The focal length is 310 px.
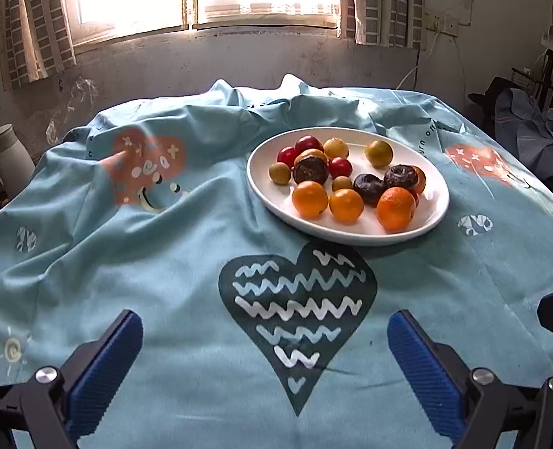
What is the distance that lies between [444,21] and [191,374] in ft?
4.76

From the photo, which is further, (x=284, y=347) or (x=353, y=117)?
(x=353, y=117)

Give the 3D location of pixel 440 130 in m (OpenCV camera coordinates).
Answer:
(0.309, -0.175, 0.496)

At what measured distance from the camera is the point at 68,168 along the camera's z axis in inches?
13.39

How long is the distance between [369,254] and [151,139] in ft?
1.01

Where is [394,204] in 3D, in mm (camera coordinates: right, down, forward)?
(121, -20, 295)

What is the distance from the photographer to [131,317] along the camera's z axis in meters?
0.10

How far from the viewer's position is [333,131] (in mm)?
459

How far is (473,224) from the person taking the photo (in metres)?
0.33

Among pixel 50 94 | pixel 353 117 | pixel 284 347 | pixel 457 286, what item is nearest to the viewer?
pixel 284 347

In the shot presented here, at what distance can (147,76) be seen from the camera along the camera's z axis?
3.237 ft

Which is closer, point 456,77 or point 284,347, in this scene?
point 284,347

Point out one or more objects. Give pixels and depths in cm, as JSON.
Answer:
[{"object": "white jug", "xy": [10, 152], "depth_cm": 64.3}, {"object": "white plate", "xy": [343, 235], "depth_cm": 27.2}]

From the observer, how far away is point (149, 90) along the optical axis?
1.02 metres

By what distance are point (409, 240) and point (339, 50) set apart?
3.290 feet

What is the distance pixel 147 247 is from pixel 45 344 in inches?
5.85

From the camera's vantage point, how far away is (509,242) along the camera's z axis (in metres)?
0.29

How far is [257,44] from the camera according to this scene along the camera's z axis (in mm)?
982
